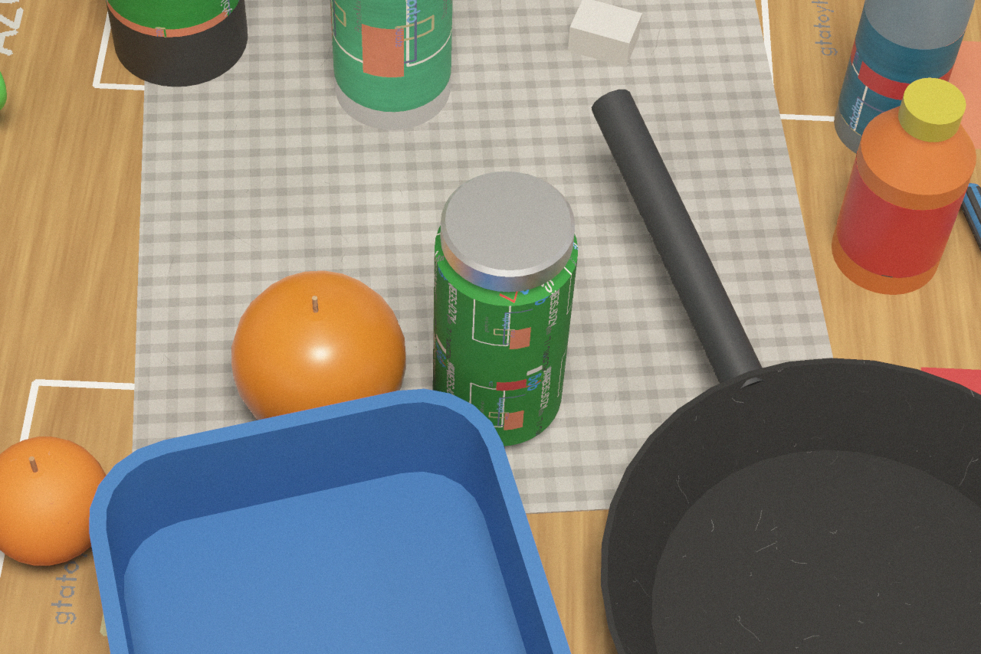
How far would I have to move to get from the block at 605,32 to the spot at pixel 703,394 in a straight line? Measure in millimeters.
263 mm.
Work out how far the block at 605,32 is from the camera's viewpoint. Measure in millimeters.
1078 mm.
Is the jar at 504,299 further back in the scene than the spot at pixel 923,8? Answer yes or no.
No.
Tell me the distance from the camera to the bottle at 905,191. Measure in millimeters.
938 mm.
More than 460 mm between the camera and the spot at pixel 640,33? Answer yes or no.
Yes.
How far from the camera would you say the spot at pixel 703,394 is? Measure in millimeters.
910 mm.
